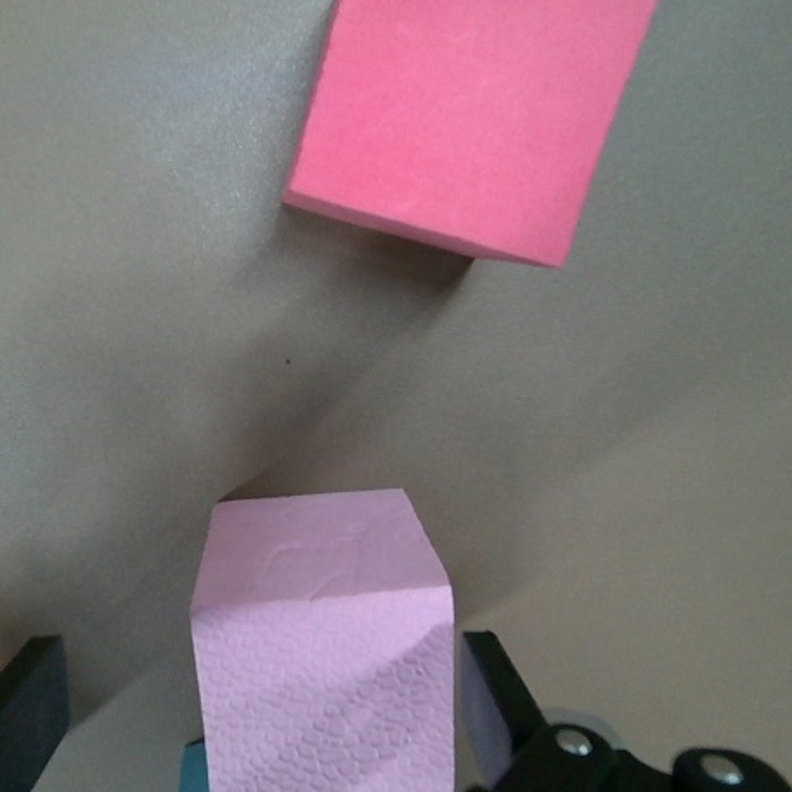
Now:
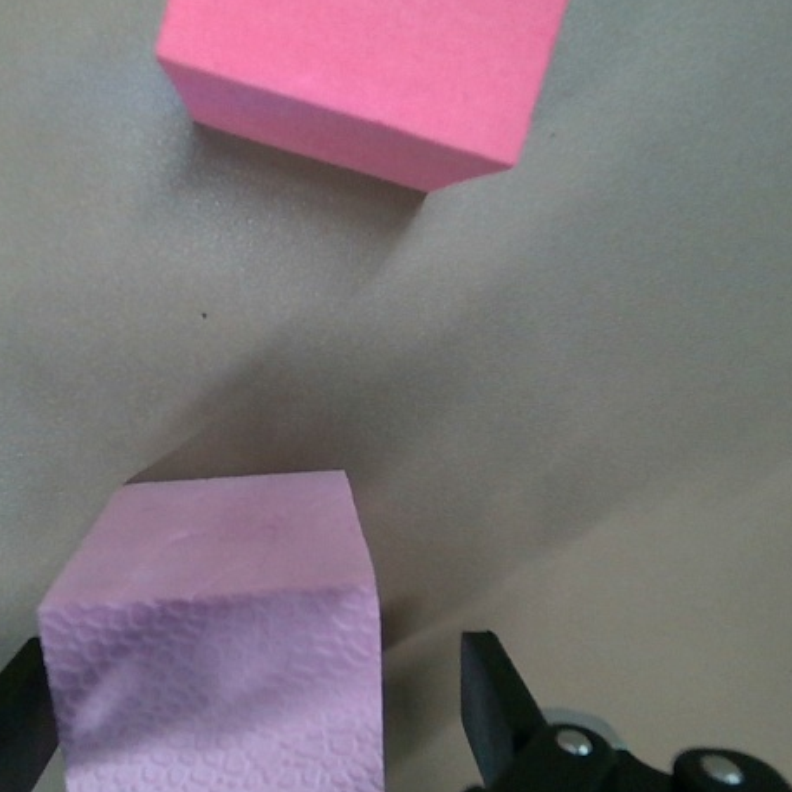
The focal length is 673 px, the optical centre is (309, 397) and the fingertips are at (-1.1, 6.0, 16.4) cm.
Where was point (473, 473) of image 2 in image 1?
[509, 488]
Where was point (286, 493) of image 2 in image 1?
[359, 509]
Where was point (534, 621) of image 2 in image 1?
[558, 614]
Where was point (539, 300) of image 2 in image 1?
[566, 345]
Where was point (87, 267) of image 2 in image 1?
[190, 322]
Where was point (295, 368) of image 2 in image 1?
[362, 403]
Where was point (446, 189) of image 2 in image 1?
[492, 259]
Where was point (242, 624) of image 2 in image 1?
[346, 619]
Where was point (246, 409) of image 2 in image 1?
[320, 438]
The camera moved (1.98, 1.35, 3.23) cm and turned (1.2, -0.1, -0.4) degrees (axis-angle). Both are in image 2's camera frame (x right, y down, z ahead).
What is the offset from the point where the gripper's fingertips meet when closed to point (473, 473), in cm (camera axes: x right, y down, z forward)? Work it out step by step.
Match in image 1: (509, 488)
Lens distortion: small
With the camera's turn undone = (509, 488) rotated by (-1.2, 0.1, 0.4) degrees = (510, 504)
Parallax in x = 510 - 473 = 37 px
Pixels from centre = 510 - 309 = 201 px
Depth = (focal length * move right - pixels from centre * move ahead) / parallax = (673 * 1.98 - 201 * 3.23) / 37 = (1332.54 - 649.23) / 37 = 683.31 / 37 = 18.5 cm
Right of the camera = (x - centre x) * depth / focal length = (473 - 309) * 18.5 / 673 = 4.5 cm
Down from the camera = (y - centre y) * depth / focal length = (473 - 397) * 18.5 / 673 = 2.1 cm
From the fingertips = (right, down, depth) - fingertips = (4.5, 2.1, 18.5) - (-1.1, 6.0, 16.4) = (5.6, -3.9, 2.1) cm
Is that point where the fingertips would close? no
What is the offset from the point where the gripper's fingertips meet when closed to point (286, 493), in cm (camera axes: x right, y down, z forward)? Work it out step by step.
Match in image 1: (359, 509)
Lens distortion: small
With the camera's turn undone = (359, 509) rotated by (-1.2, 0.1, 0.4) degrees = (360, 524)
Parallax in x = 360 - 286 = 74 px
Pixels from centre = 360 - 309 = 51 px
Depth = (focal length * move right - pixels from centre * move ahead) / parallax = (673 * 1.98 - 51 * 3.23) / 74 = (1332.54 - 164.73) / 74 = 1167.81 / 74 = 15.8 cm
Right of the camera = (x - centre x) * depth / focal length = (286 - 309) * 15.8 / 673 = -0.5 cm
Down from the camera = (y - centre y) * depth / focal length = (493 - 397) * 15.8 / 673 = 2.3 cm
From the fingertips = (right, down, depth) - fingertips = (-0.5, 2.3, 15.8) - (-1.1, 6.0, 16.4) = (0.6, -3.7, -0.6) cm
Is that point where the fingertips would close? no
